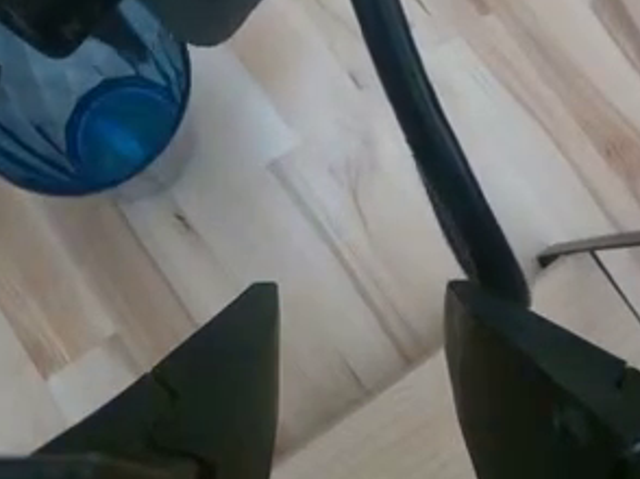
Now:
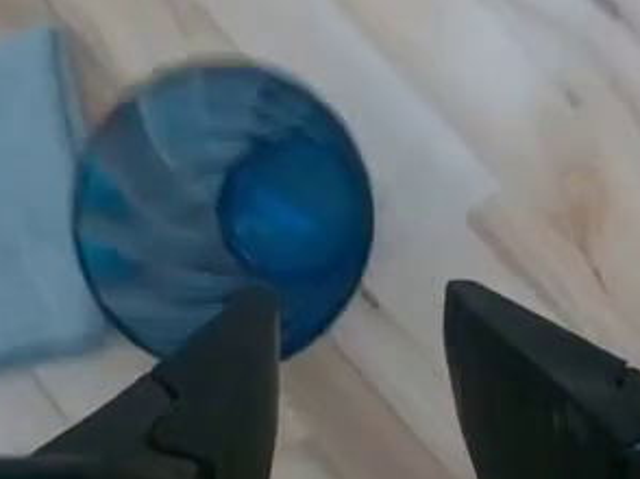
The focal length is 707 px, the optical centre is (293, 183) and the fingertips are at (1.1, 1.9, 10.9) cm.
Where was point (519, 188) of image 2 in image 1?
[310, 145]
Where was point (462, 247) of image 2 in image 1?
[263, 186]
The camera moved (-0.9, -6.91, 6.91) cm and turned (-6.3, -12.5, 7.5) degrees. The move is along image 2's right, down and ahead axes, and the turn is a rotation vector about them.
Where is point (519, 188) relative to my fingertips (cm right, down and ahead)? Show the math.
In image 1: (310, 145)
Lens distortion: small
With the camera's turn undone = (310, 145) rotated by (6.3, 12.5, -7.5) degrees = (458, 52)
Disparity in y = 52 − 188 = -136 px
Pixels from centre = 52 − 183 = -131 px
Depth = (focal length × move down − pixels from centre × move ahead) / disparity = (707 × (-6.91) − (-131) × 6.91) / (-136) = (-4885.37 − (-905.21)) / (-136) = -3980.16 / (-136) = 29.3 cm
Right of the camera = (x − centre x) × depth / focal length = (519 − 293) × 29.3 / 707 = 9.4 cm
Down from the camera = (y − centre y) × depth / focal length = (188 − 183) × 29.3 / 707 = 0.2 cm
Offset = (right, down, depth) − fingertips = (9.4, 0.2, 29.3) − (1.1, 1.9, 10.9) = (8.3, -1.7, 18.4) cm
Is that point where the fingertips would close? no
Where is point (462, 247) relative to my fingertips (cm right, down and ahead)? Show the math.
In image 1: (263, 186)
Lens distortion: small
With the camera's turn undone = (263, 186) rotated by (6.3, 12.5, -7.5) degrees = (414, 101)
Disparity in y = 101 − 247 = -146 px
Pixels from centre = 101 − 183 = -82 px
Depth = (focal length × move down − pixels from centre × move ahead) / disparity = (707 × (-6.91) − (-82) × 6.91) / (-146) = (-4885.37 − (-566.62)) / (-146) = -4318.75 / (-146) = 29.6 cm
Right of the camera = (x − centre x) × depth / focal length = (462 − 293) × 29.6 / 707 = 7.1 cm
Down from the camera = (y − centre y) × depth / focal length = (247 − 183) × 29.6 / 707 = 2.7 cm
Offset = (right, down, depth) − fingertips = (7.1, 2.7, 29.6) − (1.1, 1.9, 10.9) = (6.0, 0.8, 18.7) cm
Is that point where the fingertips would close? no
